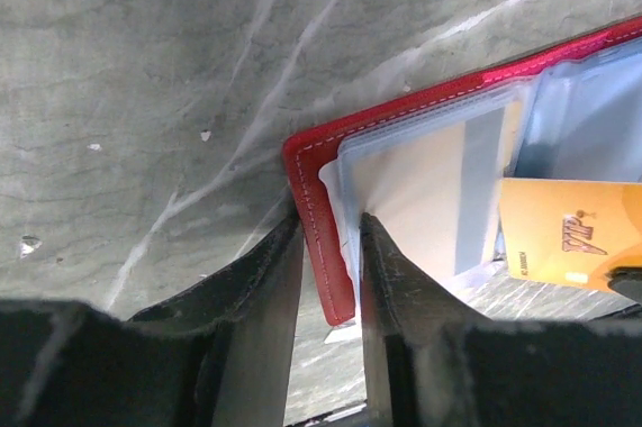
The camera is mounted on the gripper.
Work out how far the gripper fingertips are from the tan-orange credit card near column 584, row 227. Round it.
4in
